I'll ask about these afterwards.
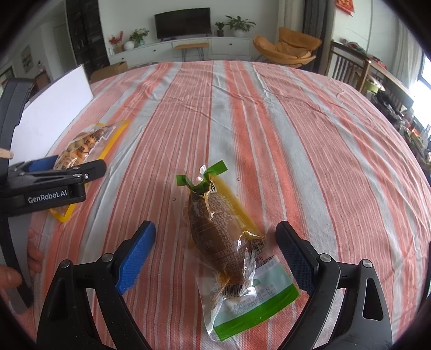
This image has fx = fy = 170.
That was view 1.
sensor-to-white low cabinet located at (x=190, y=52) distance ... 194.6cm
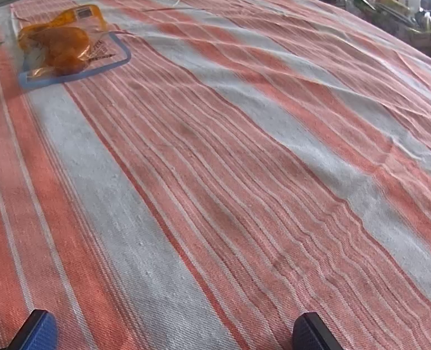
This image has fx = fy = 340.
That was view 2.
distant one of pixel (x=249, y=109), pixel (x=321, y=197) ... pixel (x=249, y=109)
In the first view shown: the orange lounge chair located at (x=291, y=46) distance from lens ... 137.2cm
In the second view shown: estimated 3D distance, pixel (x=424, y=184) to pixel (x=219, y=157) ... 12.5cm
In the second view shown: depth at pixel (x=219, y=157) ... 17.9cm
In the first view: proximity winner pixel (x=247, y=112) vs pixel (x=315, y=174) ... pixel (x=315, y=174)
